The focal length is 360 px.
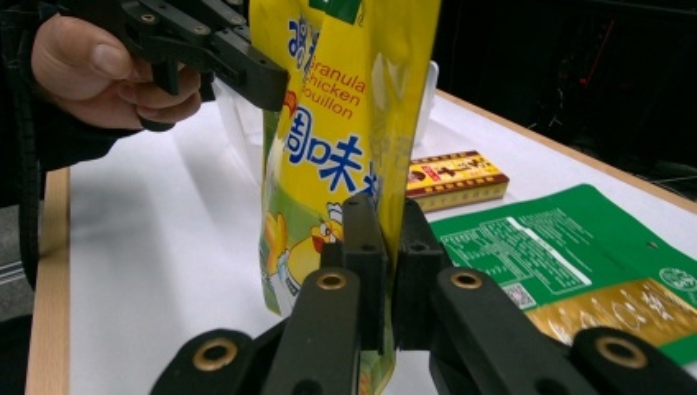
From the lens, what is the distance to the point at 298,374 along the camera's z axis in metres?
0.05

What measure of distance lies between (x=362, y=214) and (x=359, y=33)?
55 millimetres

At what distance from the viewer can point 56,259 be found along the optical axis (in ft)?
0.91

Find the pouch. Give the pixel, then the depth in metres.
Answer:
(346, 124), 0.128 metres

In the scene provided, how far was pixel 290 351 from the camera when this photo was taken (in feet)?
0.17

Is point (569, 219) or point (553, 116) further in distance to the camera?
point (553, 116)

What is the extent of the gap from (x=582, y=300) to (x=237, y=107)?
30.8 cm

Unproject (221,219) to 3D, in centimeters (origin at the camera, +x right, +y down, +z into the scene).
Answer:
(-11.3, 2.0, 31.7)

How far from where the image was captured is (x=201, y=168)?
0.38 metres

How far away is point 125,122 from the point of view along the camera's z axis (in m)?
0.25

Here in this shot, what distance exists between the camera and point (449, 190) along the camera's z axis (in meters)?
0.32

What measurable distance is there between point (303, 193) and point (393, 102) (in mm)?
82

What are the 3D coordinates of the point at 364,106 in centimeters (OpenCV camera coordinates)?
(0.5, -3.1, 12.0)

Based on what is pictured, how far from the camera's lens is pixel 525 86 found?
1.49m

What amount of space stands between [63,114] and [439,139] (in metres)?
0.38

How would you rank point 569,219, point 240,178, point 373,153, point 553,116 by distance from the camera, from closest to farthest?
point 373,153 < point 569,219 < point 240,178 < point 553,116

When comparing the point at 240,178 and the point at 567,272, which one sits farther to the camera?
the point at 240,178

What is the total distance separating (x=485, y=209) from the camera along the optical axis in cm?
32.5
